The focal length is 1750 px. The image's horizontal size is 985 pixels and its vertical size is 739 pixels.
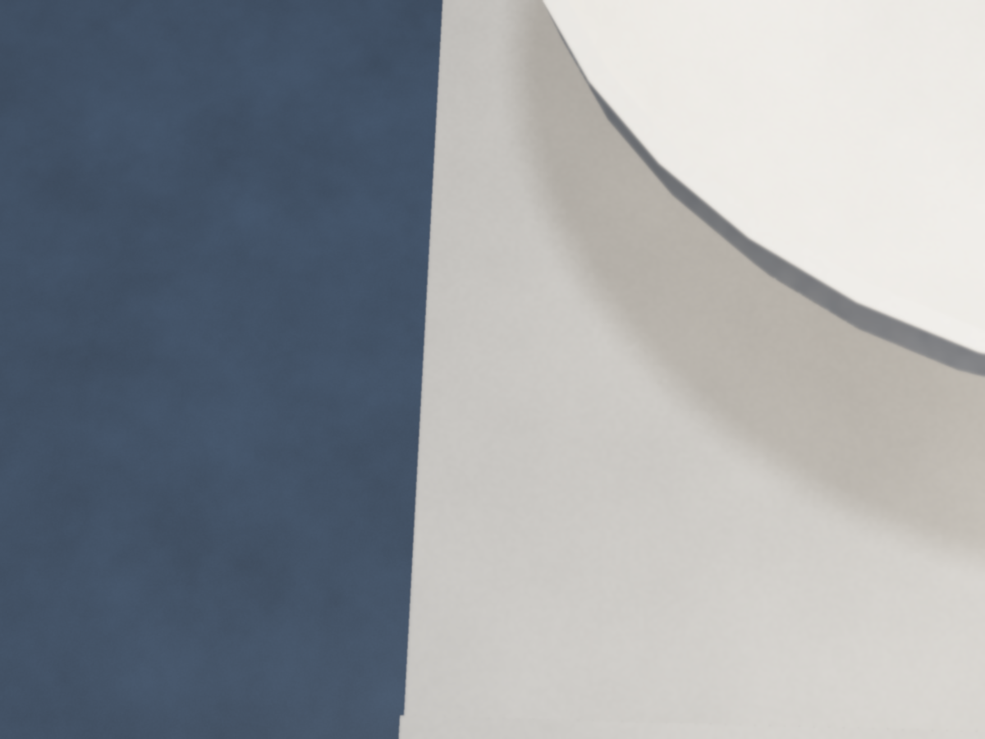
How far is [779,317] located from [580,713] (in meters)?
0.07

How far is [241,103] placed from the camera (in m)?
0.98

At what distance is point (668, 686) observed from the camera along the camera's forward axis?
232 millimetres

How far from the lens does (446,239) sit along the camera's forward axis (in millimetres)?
265

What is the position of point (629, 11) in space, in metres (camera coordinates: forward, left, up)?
(0.259, -0.020, 0.053)

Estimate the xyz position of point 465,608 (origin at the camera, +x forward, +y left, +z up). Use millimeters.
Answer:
(237, 4, -32)

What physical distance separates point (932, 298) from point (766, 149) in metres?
0.04

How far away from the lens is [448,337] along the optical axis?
10.12 inches

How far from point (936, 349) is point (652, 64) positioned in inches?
2.78

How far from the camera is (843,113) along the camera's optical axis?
0.27 m

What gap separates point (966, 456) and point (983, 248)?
1.29 inches

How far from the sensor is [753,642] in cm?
23.5

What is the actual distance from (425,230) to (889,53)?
2.191 ft

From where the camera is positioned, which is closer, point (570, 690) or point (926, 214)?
point (570, 690)

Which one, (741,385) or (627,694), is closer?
(627,694)

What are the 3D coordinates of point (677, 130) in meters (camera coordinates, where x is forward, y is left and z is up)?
(0.249, -0.026, 0.034)

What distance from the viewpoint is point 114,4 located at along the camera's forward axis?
1010 mm

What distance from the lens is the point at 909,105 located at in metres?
0.27

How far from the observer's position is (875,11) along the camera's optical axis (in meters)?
0.28

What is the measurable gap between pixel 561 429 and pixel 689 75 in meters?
0.06

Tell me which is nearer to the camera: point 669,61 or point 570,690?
point 570,690
